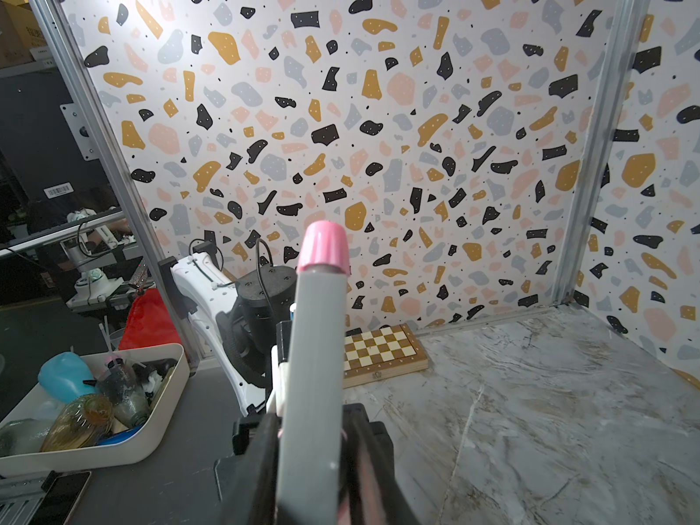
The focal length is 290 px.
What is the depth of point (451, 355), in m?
0.687
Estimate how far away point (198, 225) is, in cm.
68.7
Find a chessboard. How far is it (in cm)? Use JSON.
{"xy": [384, 352], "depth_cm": 68.9}
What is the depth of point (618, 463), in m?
0.459
